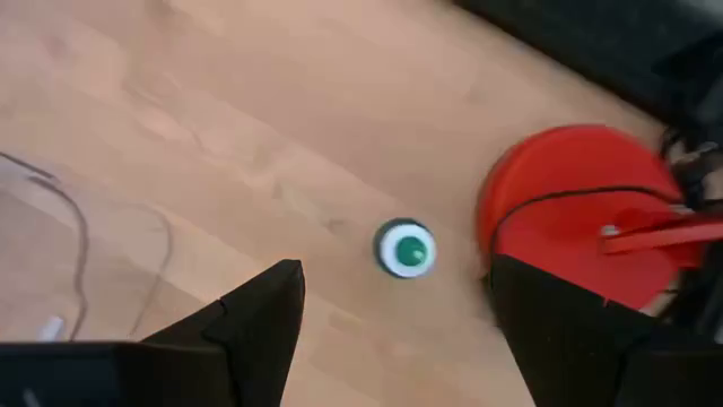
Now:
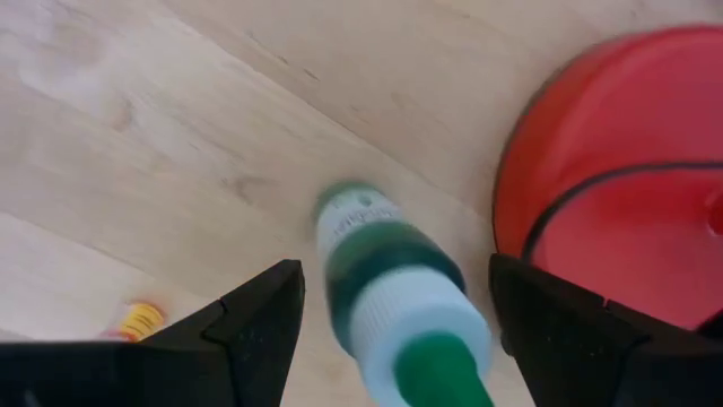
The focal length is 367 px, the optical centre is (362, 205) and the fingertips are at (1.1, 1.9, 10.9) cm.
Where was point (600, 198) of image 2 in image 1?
[531, 215]
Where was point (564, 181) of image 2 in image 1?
[507, 207]
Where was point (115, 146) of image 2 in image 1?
[273, 207]
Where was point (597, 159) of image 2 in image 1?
[526, 194]
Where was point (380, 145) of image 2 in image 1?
[406, 202]
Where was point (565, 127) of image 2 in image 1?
[504, 178]
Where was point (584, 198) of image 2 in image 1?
[520, 215]
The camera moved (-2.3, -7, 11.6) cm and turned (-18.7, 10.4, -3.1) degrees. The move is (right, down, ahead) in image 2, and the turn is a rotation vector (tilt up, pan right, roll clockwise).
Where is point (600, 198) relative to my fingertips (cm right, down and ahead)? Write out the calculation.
In image 1: (531, 215)
Lens distortion: small
Corrected for the turn = (531, 215) rotated by (18.7, -10.4, 3.1) degrees = (463, 102)
Parallax in x = 463 - 600 = -137 px
Pixels from centre = 463 - 362 = 101 px
Depth = (focal length * move right - pixels from centre * move ahead) / parallax = (367 * (-2.3) - 101 * 11.6) / (-137) = (-844.1 - 1171.6) / (-137) = -2015.7 / (-137) = 14.7 cm
Right of the camera: about 9.7 cm
Down from the camera: about -0.3 cm
Offset = (right, down, depth) - fingertips = (9.7, -0.3, 14.7) - (1.1, 1.9, 10.9) = (8.6, -2.2, 3.8) cm
Between the fingers? no
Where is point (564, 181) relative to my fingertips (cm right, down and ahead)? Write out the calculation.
In image 1: (507, 207)
Lens distortion: small
Corrected for the turn = (507, 207) rotated by (18.7, -10.4, 3.1) degrees = (442, 92)
Parallax in x = 442 - 564 = -122 px
Pixels from centre = 442 - 362 = 80 px
Depth = (focal length * move right - pixels from centre * move ahead) / parallax = (367 * (-2.3) - 80 * 11.6) / (-122) = (-844.1 - 928) / (-122) = -1772.1 / (-122) = 14.5 cm
Right of the camera = (x - centre x) * depth / focal length = (564 - 362) * 14.5 / 367 = 8.0 cm
Down from the camera = (y - centre y) * depth / focal length = (181 - 205) * 14.5 / 367 = -0.9 cm
Offset = (right, down, depth) - fingertips = (8.0, -0.9, 14.5) - (1.1, 1.9, 10.9) = (6.9, -2.8, 3.6) cm
Between the fingers? no
